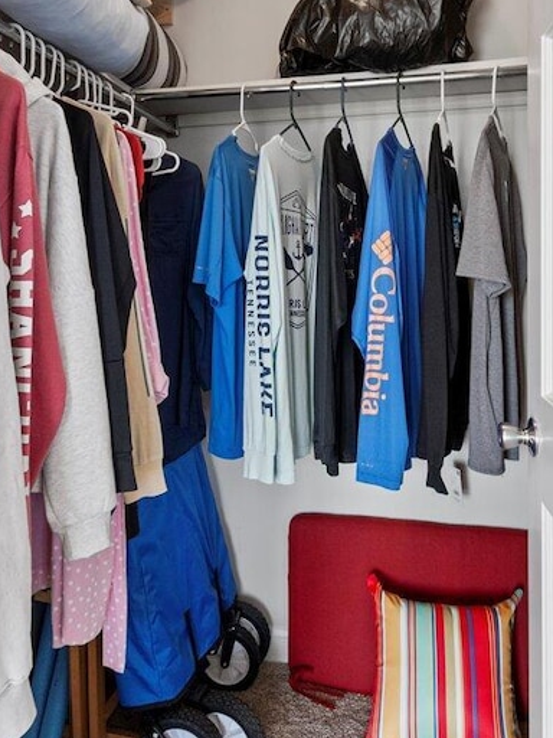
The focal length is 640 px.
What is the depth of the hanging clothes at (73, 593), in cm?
109.9
